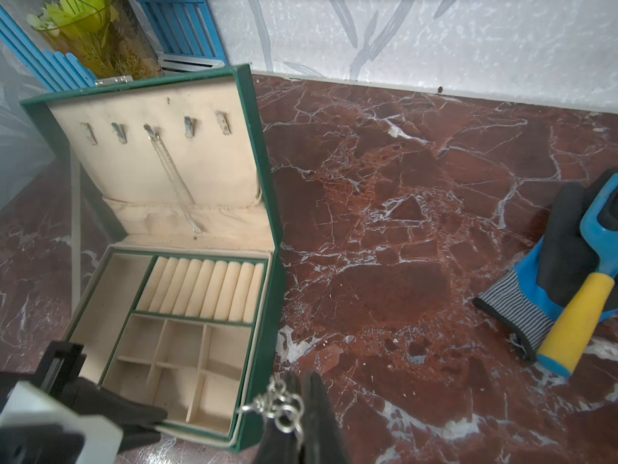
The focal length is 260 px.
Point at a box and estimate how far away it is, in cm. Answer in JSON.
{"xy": [175, 319], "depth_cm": 27.7}
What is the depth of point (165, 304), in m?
0.289
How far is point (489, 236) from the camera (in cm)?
31.9
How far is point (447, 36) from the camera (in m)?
0.422
